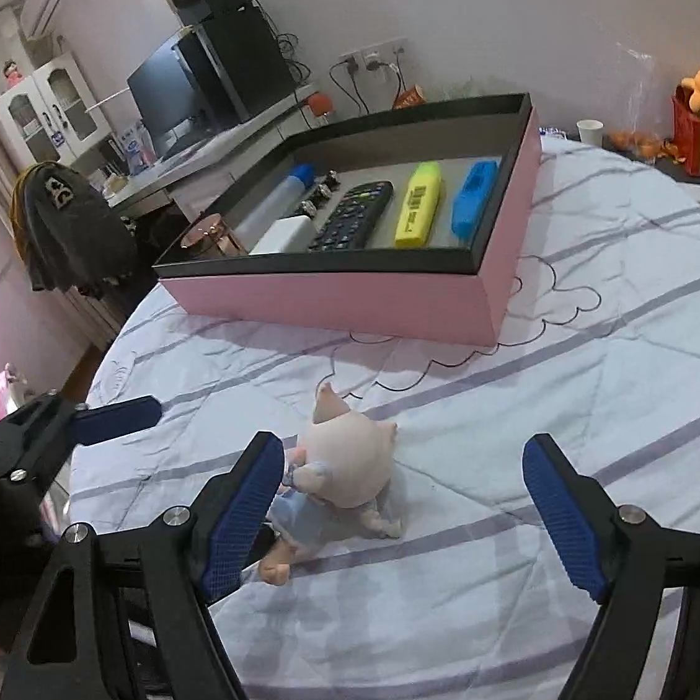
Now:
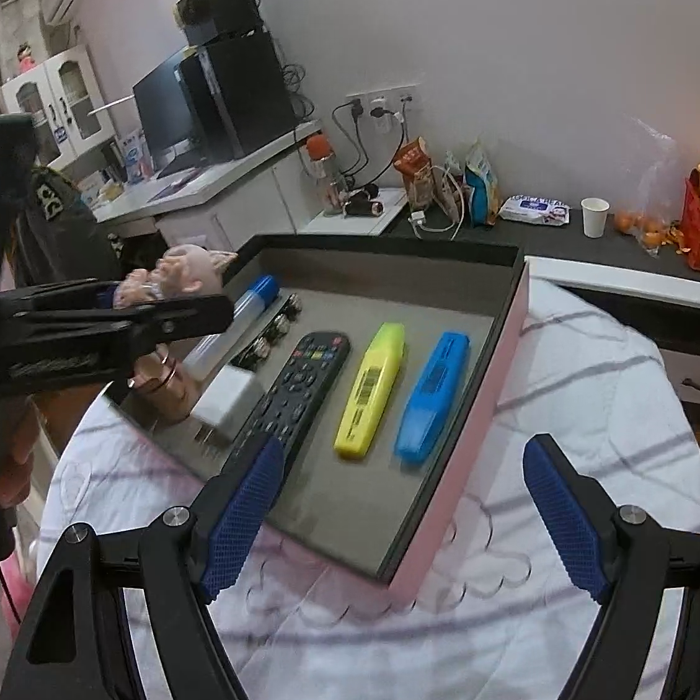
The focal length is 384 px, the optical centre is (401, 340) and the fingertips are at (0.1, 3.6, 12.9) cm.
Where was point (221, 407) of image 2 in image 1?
[279, 242]
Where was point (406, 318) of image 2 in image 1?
[438, 162]
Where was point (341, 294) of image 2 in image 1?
[374, 167]
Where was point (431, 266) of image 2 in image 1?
[450, 125]
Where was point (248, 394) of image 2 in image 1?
[304, 230]
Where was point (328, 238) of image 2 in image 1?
[354, 121]
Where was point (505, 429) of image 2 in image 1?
[543, 215]
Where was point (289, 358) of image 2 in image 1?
[338, 203]
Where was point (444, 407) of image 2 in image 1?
[487, 193]
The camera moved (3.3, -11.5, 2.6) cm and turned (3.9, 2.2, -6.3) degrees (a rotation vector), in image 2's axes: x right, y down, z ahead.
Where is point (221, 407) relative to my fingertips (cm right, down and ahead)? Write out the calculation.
In image 1: (279, 242)
Lens distortion: too large to triangulate
Depth ≈ 25.3 cm
Right of the camera ≈ -13.1 cm
Down from the camera ≈ 4.8 cm
From the fingertips = (right, down, depth) - fingertips = (-13.1, 4.8, 25.3) - (0.1, 3.6, 12.9) = (-13.2, 1.2, 12.4) cm
Between the fingers? no
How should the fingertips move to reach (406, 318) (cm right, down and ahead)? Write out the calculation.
In image 1: (438, 162)
Lens distortion: too large to triangulate
Depth ≈ 31.2 cm
Right of the camera = (x - centre x) * depth / focal length = (406 - 401) * 31.2 / 384 = 0.4 cm
Down from the camera = (y - centre y) * depth / focal length = (318 - 340) * 31.2 / 384 = -1.8 cm
From the fingertips = (right, down, depth) - fingertips = (0.4, -1.8, 31.2) - (0.1, 3.6, 12.9) = (0.3, -5.4, 18.3) cm
Between the fingers? no
